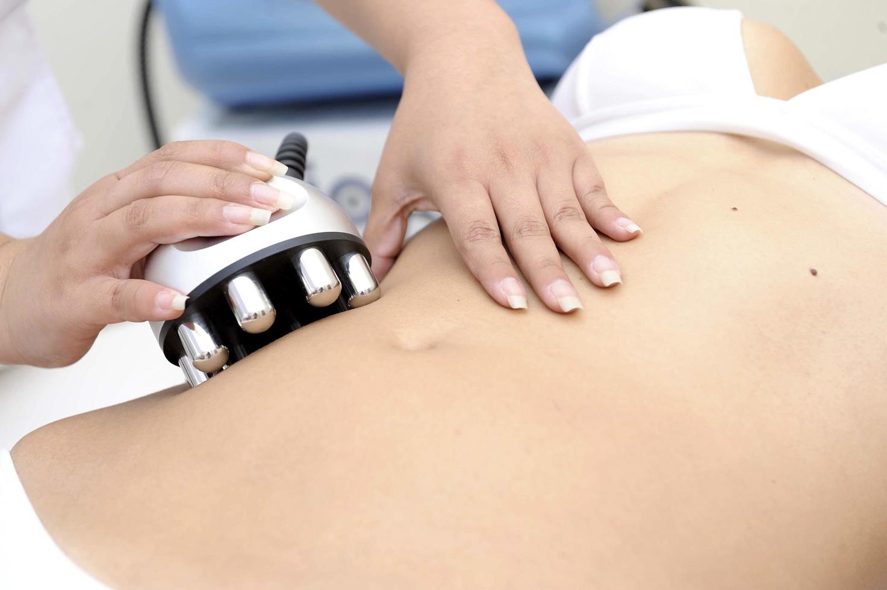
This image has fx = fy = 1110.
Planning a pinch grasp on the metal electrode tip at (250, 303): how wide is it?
1.5 cm
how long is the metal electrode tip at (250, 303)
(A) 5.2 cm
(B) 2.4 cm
B
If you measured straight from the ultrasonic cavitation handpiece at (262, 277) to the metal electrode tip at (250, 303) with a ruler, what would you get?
1.7 cm
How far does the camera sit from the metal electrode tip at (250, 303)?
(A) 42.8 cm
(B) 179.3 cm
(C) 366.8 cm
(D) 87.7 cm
A
